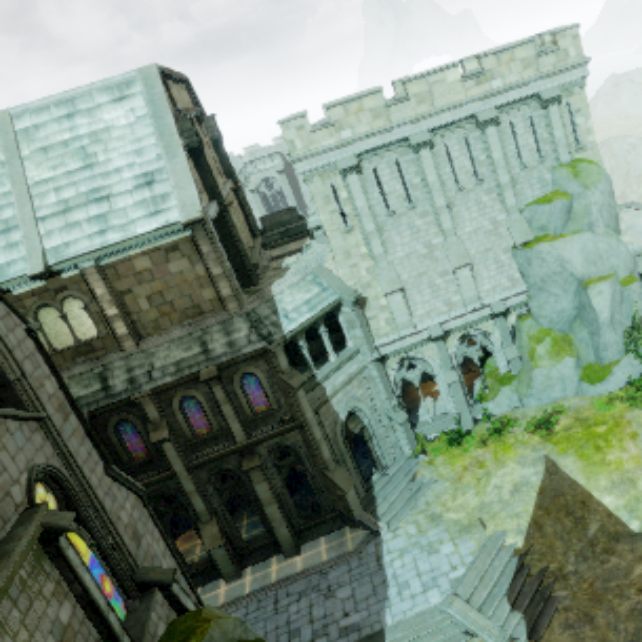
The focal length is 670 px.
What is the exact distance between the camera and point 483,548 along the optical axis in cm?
2561

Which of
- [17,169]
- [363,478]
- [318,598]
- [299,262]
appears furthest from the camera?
[299,262]

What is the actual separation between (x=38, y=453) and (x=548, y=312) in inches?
855

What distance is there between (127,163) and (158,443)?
11078mm

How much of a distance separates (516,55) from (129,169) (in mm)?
16868

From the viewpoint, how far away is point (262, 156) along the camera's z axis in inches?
2725

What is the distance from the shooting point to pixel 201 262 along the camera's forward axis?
28.1 m

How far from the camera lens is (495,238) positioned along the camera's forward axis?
30.9 m

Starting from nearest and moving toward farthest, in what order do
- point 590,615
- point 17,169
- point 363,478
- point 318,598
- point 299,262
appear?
point 590,615, point 318,598, point 17,169, point 363,478, point 299,262

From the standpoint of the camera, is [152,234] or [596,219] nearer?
[152,234]

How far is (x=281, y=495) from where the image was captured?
1169 inches

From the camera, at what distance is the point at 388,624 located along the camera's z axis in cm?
2421

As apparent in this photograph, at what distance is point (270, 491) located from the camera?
29200mm

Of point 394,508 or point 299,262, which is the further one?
point 299,262

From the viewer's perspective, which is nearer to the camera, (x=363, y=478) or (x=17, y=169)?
(x=17, y=169)

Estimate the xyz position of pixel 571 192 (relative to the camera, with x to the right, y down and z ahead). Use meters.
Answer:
(11.71, -6.01, 29.76)

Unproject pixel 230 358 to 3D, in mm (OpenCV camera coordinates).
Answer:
(-3316, 1494, 27857)

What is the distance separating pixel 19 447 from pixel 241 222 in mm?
20570

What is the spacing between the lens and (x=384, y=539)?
28.7 m

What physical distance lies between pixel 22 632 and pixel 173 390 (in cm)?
1341

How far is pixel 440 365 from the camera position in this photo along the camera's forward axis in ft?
106

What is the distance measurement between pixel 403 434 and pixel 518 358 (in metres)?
6.75

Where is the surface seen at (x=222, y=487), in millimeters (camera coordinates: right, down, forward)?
(-3859, 6966, 29603)
